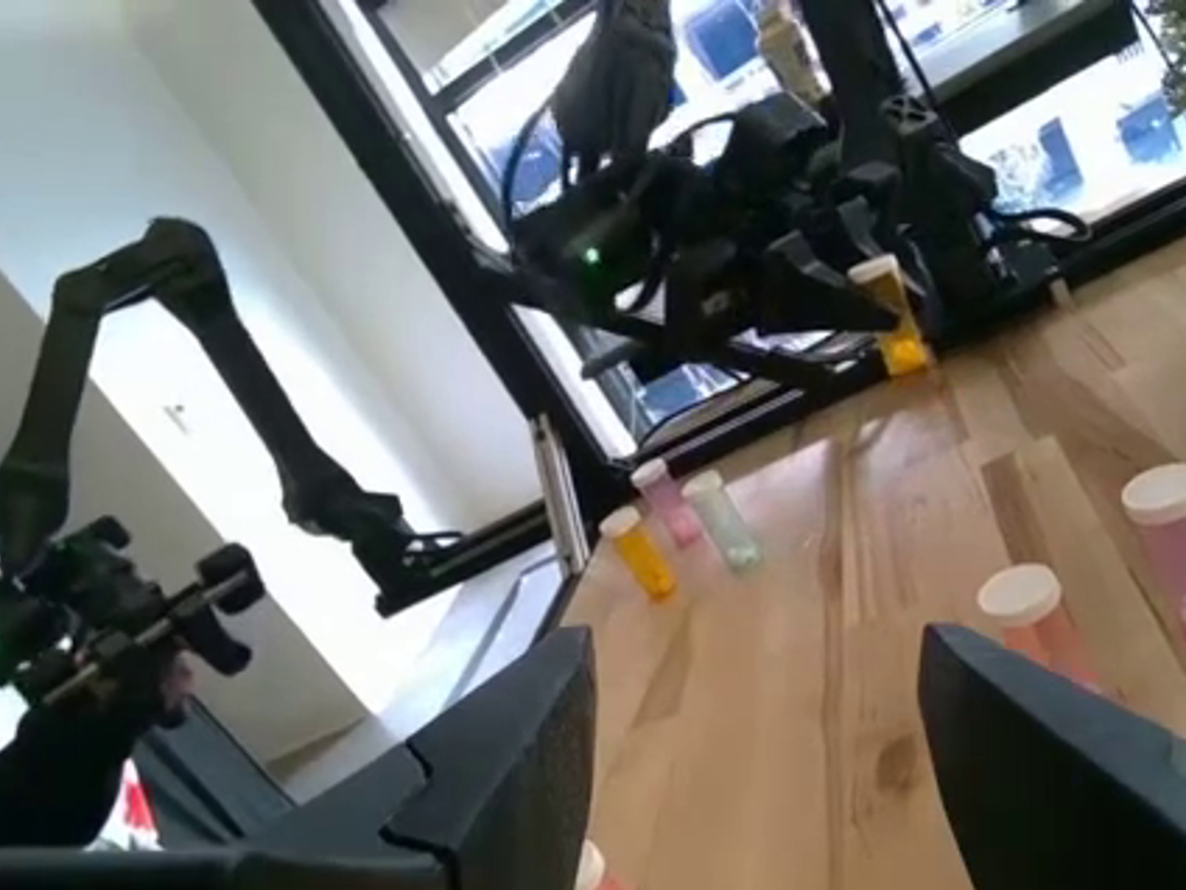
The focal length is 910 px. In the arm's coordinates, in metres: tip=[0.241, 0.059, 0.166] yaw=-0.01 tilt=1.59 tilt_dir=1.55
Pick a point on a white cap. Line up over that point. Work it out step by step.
White cap: at (1167, 491)
Where the gripper would land: below the picture
Gap right in the picture ~ 0.112 m
Gap up in the picture ~ 0.197 m
Picture right, in the arm's axes = (cos(yaw), sin(yaw)) = (cos(-0.01), sin(-0.01)) = (1.000, -0.010)
Picture up, in the arm's axes = (-sin(yaw), cos(yaw)) = (0.010, 1.000)
Move = gap right * picture right + gap up * picture up = 0.112 * (1.000, -0.010) + 0.197 * (0.010, 1.000) = (0.114, 0.196) m
Target = tip + move = (0.241, 0.059) + (0.114, 0.196) = (0.355, 0.255) m
Distance to move = sqrt(0.114**2 + 0.196**2) = 0.227 m
Lined up already (within 0.02 m)? 0.227 >= 0.02, so no
